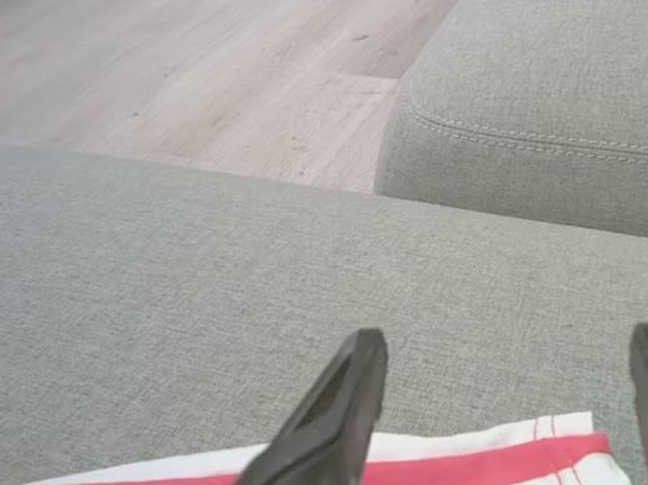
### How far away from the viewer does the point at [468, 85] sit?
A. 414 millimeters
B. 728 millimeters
A. 414 millimeters

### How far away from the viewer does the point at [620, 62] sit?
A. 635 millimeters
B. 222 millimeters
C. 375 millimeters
C. 375 millimeters

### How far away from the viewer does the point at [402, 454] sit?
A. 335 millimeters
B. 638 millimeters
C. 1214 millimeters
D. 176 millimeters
D. 176 millimeters

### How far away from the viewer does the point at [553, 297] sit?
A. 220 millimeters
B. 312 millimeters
A. 220 millimeters

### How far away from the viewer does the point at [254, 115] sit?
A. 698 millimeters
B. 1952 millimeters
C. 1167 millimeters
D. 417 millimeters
C. 1167 millimeters

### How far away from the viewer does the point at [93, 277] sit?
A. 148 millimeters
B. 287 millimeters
B. 287 millimeters

